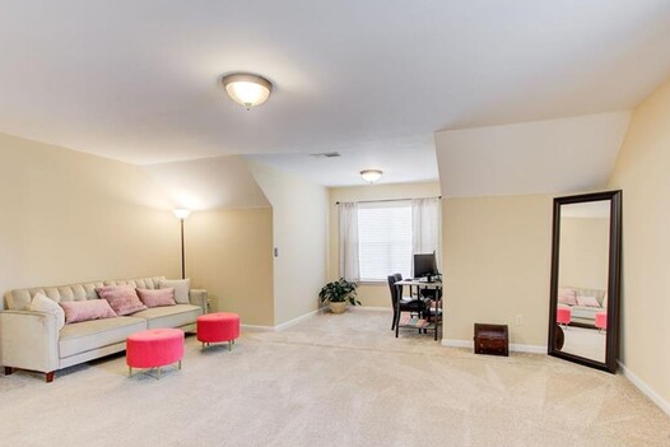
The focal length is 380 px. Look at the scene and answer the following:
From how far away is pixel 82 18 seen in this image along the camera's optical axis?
212 cm

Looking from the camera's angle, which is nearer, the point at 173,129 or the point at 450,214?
the point at 173,129

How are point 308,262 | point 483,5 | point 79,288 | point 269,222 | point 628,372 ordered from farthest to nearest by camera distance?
point 308,262 > point 269,222 > point 79,288 > point 628,372 > point 483,5

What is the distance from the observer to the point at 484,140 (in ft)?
13.5

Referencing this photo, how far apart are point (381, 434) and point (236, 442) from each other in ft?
3.15

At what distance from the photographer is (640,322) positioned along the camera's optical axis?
10.5ft

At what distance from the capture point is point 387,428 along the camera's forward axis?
258cm

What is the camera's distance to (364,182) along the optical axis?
7290 millimetres

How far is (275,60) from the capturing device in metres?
2.60

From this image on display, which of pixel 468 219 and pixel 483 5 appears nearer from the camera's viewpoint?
pixel 483 5

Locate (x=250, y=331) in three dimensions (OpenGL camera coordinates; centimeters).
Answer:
(-128, -165, -573)

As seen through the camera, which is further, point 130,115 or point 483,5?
point 130,115

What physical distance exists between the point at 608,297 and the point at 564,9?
9.49ft

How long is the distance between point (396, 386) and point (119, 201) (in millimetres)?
4510

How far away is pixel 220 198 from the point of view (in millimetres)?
5986

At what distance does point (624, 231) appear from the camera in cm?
354

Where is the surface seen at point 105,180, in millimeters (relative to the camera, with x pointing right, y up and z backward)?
(-3084, 570, -5274)

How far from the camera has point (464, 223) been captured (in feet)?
15.7

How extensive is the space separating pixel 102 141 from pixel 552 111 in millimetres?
4766

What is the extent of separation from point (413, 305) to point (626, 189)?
9.65 feet

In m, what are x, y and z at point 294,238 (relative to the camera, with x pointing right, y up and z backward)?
(-0.67, -0.27, -6.47)

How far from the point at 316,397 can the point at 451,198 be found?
117 inches

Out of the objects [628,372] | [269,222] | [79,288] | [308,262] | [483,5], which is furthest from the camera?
[308,262]
